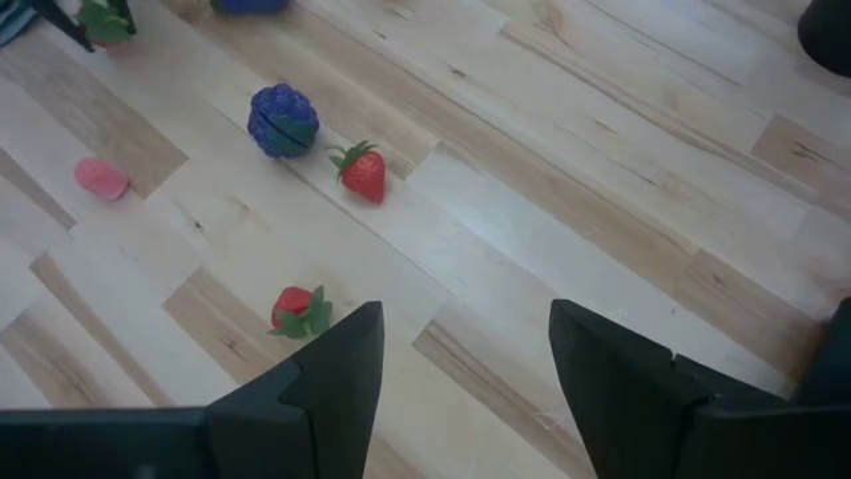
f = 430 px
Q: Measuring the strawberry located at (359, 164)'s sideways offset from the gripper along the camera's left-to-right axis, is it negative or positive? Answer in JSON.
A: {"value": "negative"}
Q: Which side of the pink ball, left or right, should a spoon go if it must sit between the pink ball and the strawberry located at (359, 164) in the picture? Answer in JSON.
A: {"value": "right"}
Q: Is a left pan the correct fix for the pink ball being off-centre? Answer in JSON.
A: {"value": "yes"}
